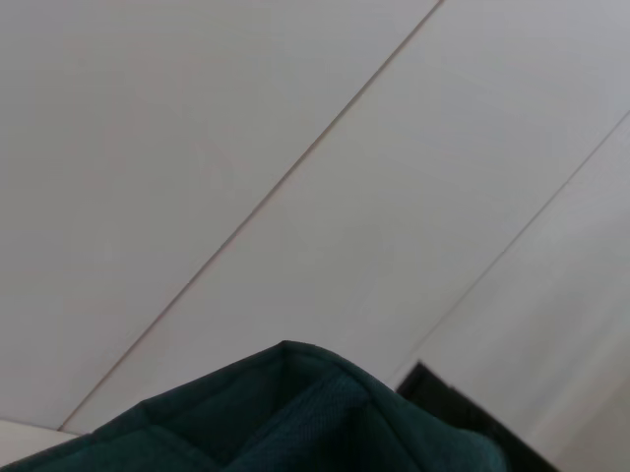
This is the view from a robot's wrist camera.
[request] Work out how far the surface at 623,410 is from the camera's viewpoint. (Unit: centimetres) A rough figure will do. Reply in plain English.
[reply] It's about 161 cm away.
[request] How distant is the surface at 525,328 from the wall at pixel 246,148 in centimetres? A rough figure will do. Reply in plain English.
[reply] Best guess: 66 cm.
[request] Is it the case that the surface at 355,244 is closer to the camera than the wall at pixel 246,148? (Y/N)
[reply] N
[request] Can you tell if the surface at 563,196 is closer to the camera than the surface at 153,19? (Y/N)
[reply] N
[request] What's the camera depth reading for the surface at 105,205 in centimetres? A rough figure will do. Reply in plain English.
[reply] I'd estimate 38 cm.
